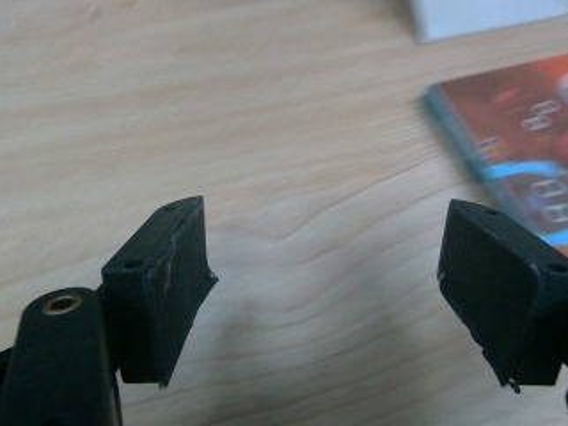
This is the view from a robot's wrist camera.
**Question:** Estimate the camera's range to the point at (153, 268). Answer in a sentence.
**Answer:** The camera is separated from the point at (153, 268) by 6.9 cm.

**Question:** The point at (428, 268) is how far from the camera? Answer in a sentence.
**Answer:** The point at (428, 268) is at a depth of 12.4 cm.

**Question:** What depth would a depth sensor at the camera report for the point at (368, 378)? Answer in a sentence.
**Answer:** The distance between the camera and the point at (368, 378) comes out to 10.9 cm.

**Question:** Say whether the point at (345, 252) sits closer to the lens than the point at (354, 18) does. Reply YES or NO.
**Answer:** YES.

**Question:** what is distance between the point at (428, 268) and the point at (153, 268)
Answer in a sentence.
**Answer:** Taking depth into account, the point at (428, 268) and the point at (153, 268) are 9.0 cm apart.

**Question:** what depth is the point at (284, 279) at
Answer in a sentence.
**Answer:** From the lens, the point at (284, 279) is about 12.5 cm away.

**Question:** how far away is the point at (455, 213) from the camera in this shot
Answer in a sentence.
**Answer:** The point at (455, 213) appears at a camera distance of 9.2 cm.

